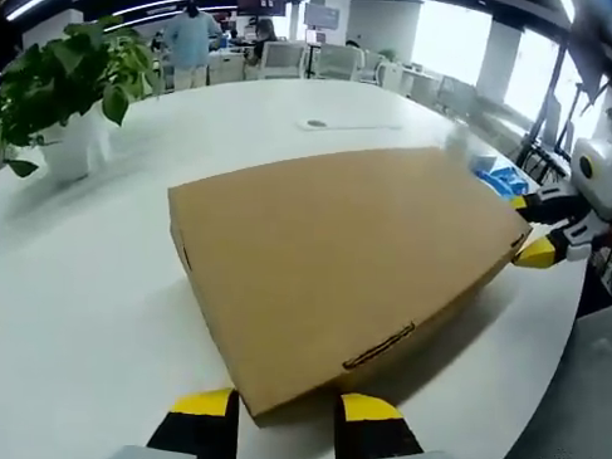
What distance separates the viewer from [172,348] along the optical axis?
17.0cm

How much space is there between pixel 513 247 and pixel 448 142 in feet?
0.888

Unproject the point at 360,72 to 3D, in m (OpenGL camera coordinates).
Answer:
(0.701, 2.010, -2.886)

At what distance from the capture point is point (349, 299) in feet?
0.377

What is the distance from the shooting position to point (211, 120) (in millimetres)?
541

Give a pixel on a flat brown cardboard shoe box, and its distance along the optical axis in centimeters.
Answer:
(338,269), 12.7 centimeters

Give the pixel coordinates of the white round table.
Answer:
[37,320]

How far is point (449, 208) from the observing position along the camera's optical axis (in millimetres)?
187

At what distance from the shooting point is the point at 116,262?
0.225 m

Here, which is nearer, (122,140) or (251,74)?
(122,140)

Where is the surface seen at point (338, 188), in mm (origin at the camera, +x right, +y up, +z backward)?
(23, 29, -181)

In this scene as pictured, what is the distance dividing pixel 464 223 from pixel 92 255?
364 mm

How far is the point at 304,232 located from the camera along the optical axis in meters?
0.143

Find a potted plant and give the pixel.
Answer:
(68, 93)

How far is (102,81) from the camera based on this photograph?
27.7cm

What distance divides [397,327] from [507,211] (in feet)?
0.658

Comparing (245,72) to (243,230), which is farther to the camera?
(245,72)

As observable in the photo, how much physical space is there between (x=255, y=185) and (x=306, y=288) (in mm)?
84

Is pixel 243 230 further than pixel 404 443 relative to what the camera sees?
Yes

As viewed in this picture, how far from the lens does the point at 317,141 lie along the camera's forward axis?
0.473 metres
